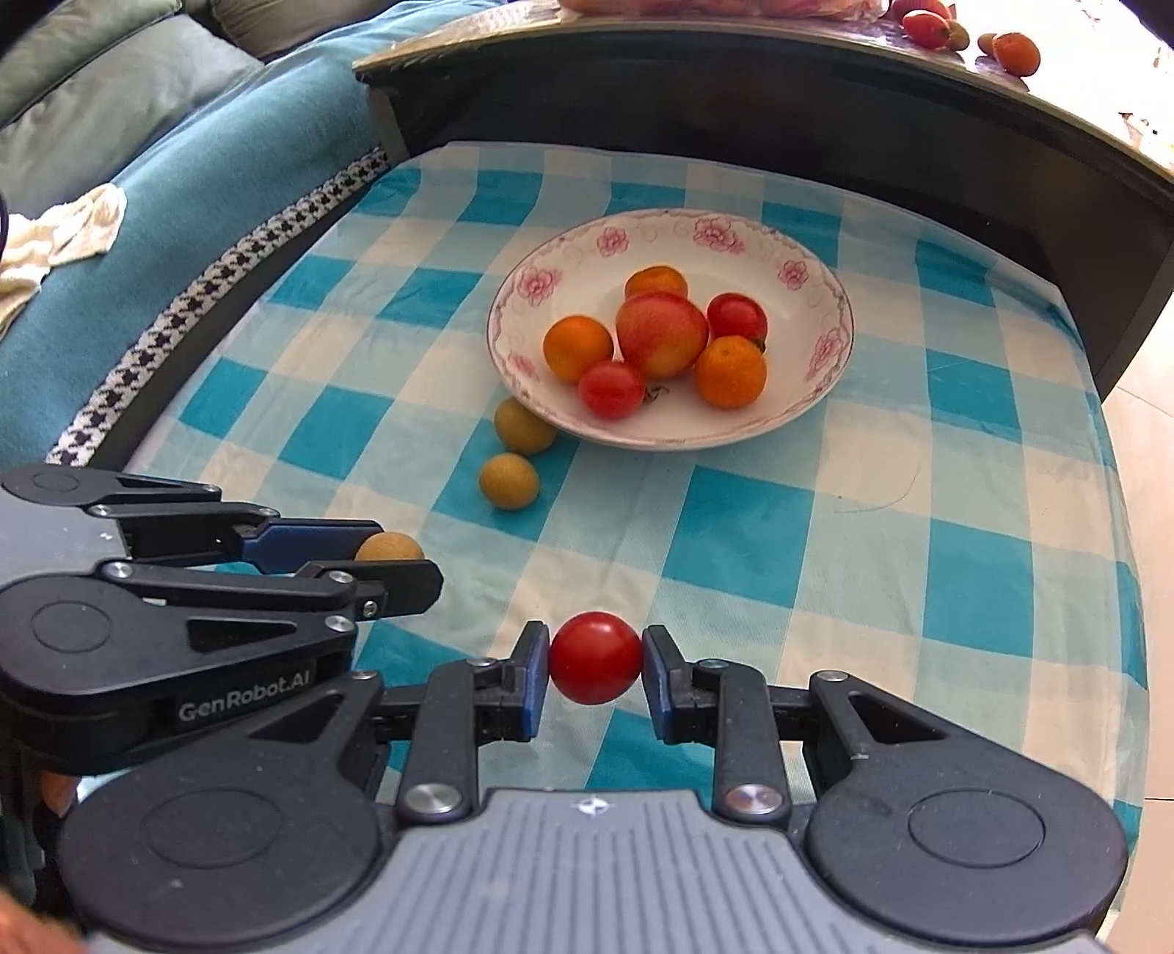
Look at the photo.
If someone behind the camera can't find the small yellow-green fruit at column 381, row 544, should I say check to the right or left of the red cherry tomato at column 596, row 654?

left

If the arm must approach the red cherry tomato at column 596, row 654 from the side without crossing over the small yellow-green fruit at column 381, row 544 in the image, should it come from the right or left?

right

